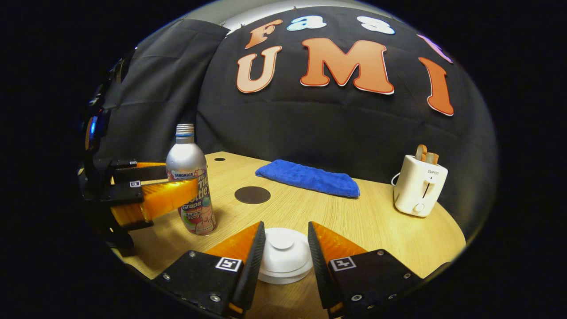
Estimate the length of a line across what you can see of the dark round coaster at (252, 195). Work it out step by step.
Real size ≈ 9.4 cm
Edge pixels: (234, 195), (270, 195)
Size in pixels = 270 − 234 = 36 px
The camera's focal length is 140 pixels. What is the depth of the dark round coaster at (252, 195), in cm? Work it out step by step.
Depth = focal length × real size / size in pixels = 140 × 9.4 / 36 = 36.6 cm
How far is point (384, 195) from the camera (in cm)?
37.1
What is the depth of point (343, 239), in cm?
10.0
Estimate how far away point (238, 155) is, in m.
0.711
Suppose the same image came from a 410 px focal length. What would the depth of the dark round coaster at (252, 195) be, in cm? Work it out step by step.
Depth = focal length × real size / size in pixels = 410 × 9.4 / 36 = 107.1 cm
